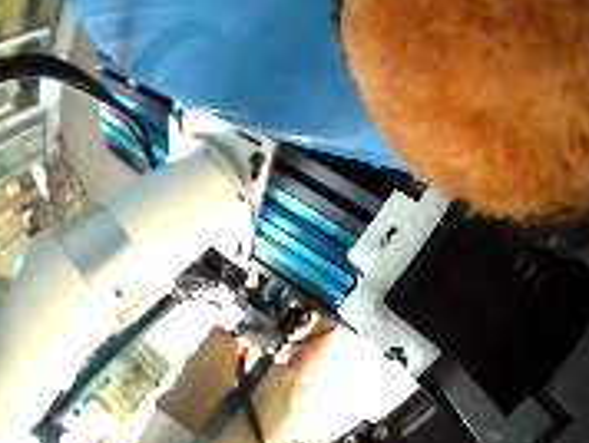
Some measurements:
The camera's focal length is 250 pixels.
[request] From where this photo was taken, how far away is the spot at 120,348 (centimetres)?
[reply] 55.1 cm
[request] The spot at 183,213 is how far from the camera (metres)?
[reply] 0.204 m
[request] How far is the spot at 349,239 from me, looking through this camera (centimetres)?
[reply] 23.7 cm
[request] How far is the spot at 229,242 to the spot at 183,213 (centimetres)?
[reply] 12.5 cm
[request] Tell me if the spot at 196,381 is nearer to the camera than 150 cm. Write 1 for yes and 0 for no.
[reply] 1
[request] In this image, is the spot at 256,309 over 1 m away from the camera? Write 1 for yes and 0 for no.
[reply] 0
